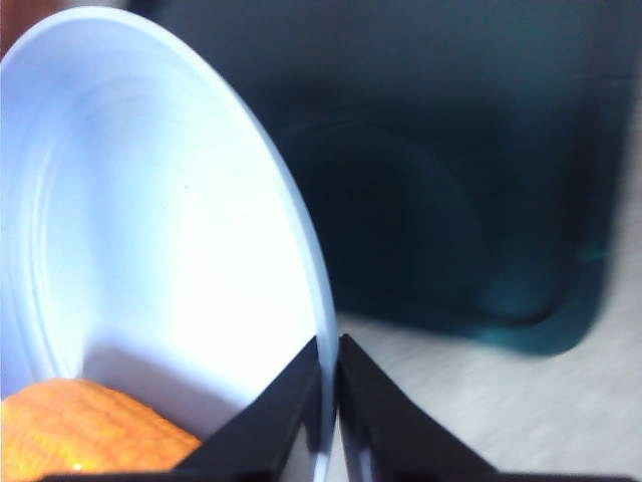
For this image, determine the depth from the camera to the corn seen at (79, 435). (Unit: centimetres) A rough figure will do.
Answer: 14
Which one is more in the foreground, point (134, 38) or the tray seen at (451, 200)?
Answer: point (134, 38)
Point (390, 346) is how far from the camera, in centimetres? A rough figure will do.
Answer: 19
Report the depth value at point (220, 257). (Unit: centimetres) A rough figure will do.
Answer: 14
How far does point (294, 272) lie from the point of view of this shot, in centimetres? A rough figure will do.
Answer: 13
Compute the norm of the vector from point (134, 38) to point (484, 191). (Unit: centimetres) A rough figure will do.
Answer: 12
